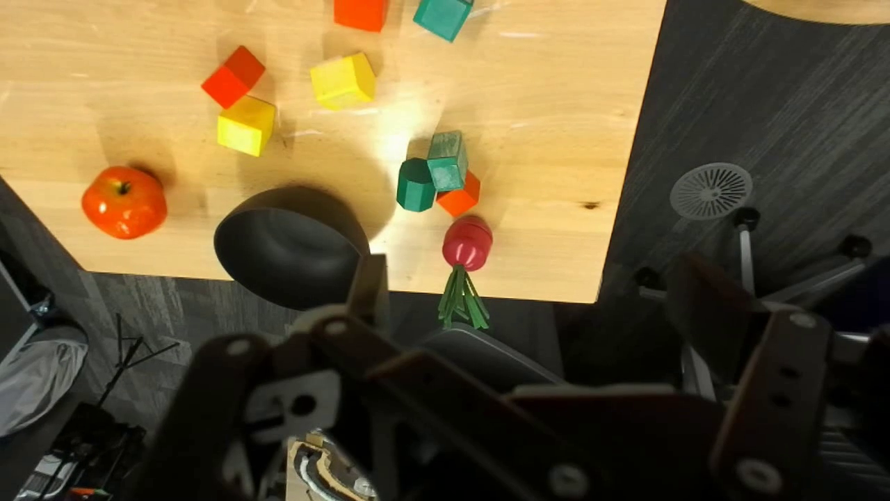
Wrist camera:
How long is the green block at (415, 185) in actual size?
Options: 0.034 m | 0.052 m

0.052 m

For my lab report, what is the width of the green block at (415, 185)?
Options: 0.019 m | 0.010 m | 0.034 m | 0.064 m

0.034 m

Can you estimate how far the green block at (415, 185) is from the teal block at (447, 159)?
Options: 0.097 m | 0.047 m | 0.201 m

0.047 m

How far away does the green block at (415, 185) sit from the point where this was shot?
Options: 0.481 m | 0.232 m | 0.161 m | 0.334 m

0.481 m

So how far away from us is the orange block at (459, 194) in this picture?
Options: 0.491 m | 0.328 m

0.491 m

